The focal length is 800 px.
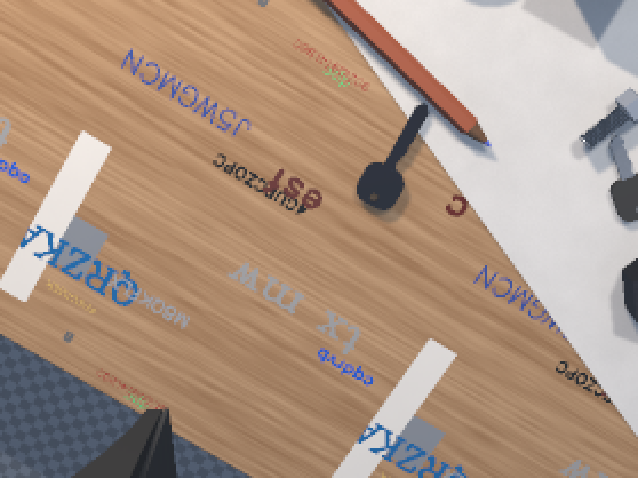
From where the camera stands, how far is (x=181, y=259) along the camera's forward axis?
37.3 cm

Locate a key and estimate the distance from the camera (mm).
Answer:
(387, 172), 348 mm

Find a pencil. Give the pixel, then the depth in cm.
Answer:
(392, 51), 32.6 cm

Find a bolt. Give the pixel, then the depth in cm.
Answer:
(616, 117), 32.9 cm

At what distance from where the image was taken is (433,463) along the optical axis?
397 millimetres

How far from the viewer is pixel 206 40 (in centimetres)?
34.0

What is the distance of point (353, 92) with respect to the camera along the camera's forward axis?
1.124 ft

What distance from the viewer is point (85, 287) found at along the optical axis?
38.0cm

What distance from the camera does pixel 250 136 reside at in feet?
1.154

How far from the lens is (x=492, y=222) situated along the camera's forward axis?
1.168ft
